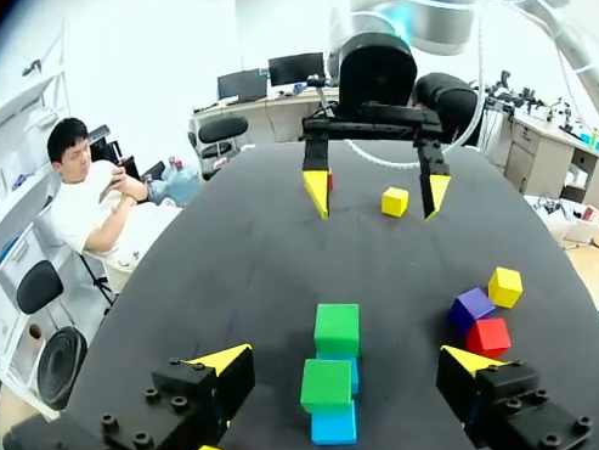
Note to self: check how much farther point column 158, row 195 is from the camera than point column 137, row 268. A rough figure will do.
about 134 cm
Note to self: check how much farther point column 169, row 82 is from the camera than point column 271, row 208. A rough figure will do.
about 177 cm
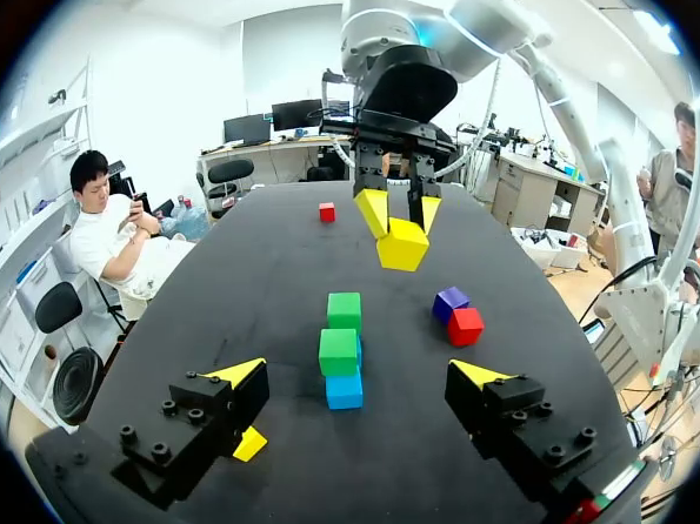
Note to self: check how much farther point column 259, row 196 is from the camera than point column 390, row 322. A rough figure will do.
about 40 cm
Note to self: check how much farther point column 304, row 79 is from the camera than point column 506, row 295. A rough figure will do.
about 225 cm
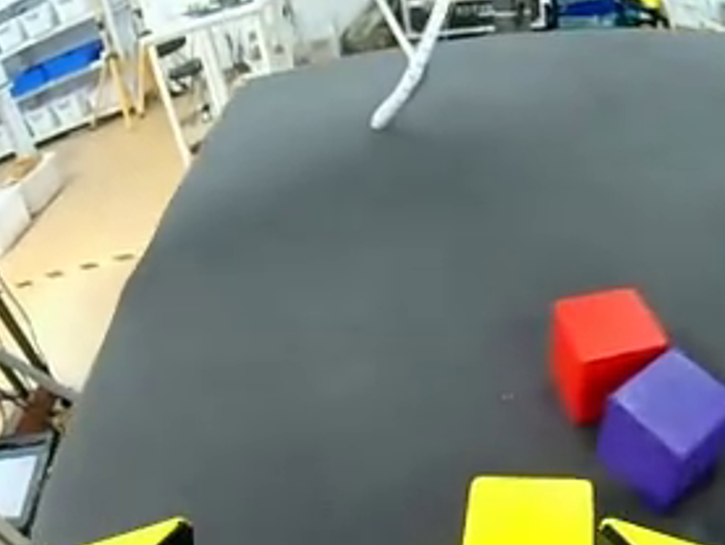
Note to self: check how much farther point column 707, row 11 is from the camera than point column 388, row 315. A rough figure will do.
about 357 cm
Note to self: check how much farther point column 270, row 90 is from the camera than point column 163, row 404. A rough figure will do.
about 37 cm
